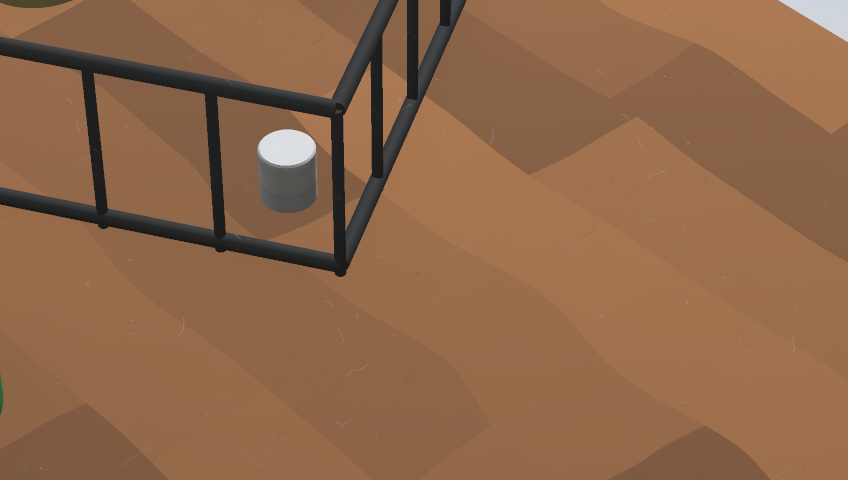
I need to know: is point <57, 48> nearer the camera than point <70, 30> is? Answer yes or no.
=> Yes
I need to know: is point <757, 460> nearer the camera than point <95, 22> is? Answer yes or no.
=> Yes
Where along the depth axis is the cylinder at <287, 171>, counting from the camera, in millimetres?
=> About 1038 mm
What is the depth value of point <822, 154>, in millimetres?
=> About 1082 mm
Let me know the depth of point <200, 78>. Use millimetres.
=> About 978 mm
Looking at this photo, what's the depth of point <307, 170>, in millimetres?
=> About 1042 mm
